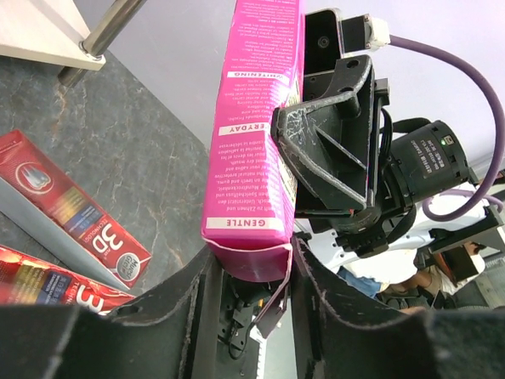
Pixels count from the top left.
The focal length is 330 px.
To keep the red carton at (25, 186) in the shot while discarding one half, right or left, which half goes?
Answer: right
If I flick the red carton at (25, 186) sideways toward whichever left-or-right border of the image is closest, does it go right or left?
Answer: left
